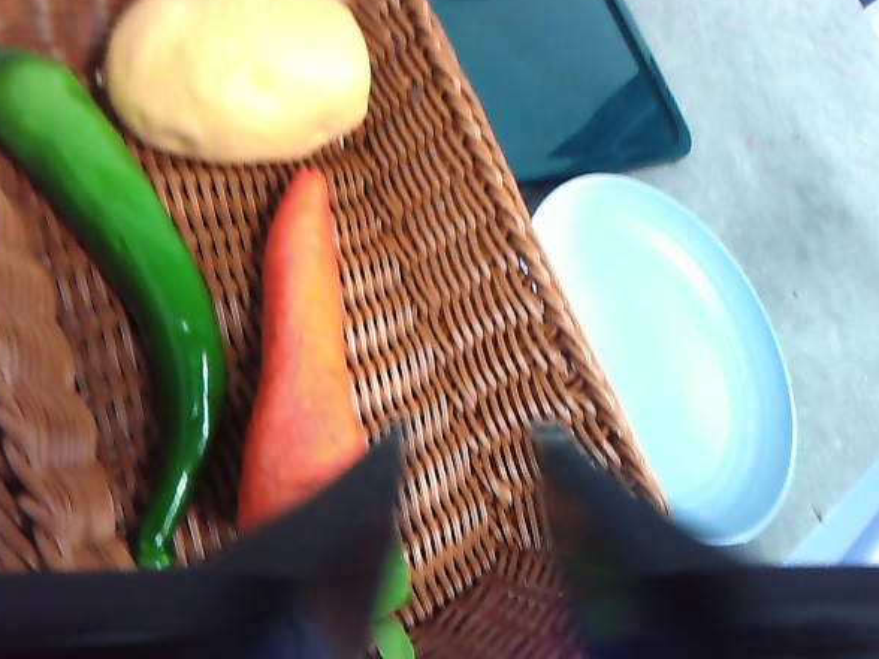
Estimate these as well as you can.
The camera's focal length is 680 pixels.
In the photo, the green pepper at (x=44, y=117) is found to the left of the gripper.
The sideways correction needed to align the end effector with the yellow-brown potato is 76 millimeters left.
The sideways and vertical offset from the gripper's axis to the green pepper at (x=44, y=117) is 128 millimeters left and 52 millimeters up.
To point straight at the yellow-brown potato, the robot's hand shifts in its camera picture up.
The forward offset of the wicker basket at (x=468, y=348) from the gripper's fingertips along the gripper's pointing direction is 144 millimeters.
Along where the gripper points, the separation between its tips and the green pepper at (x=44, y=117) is 96 millimeters.
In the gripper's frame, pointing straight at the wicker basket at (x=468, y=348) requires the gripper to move down.
